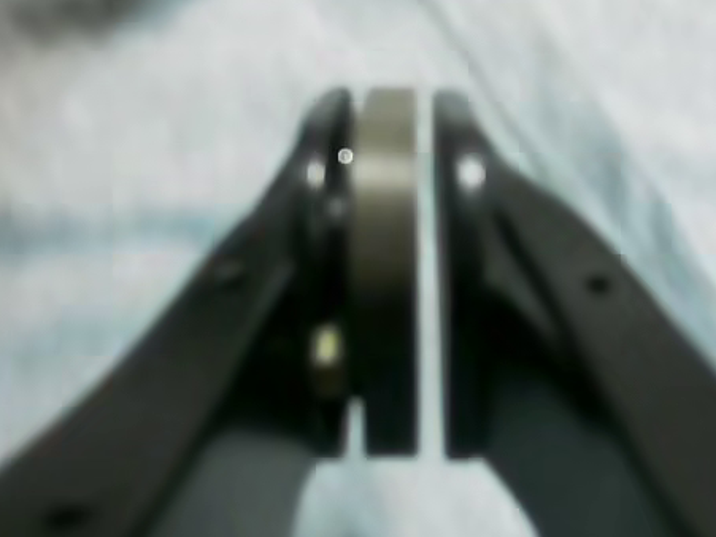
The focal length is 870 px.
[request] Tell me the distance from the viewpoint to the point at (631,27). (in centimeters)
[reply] About 21.8 cm from the camera.
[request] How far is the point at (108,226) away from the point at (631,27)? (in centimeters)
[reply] ~14.1 cm
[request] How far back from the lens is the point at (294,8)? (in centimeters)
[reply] I'd say 17.6 cm.
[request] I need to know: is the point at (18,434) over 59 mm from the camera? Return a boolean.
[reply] True
